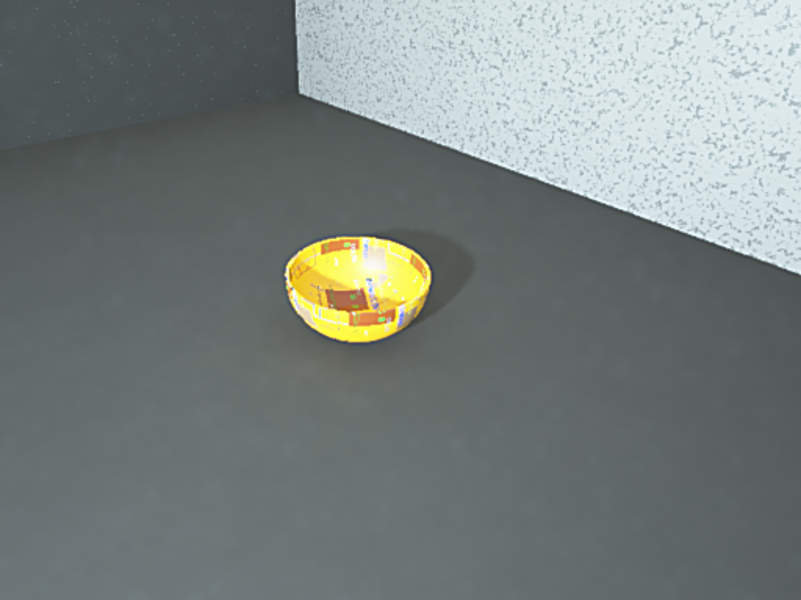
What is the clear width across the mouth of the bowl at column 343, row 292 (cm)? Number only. 16.2
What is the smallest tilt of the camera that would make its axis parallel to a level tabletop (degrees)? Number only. 35
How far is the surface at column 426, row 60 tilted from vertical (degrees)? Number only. 0
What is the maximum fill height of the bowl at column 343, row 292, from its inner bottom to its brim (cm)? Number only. 7.3
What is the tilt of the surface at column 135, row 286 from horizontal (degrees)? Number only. 0
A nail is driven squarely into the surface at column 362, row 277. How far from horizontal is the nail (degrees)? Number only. 41
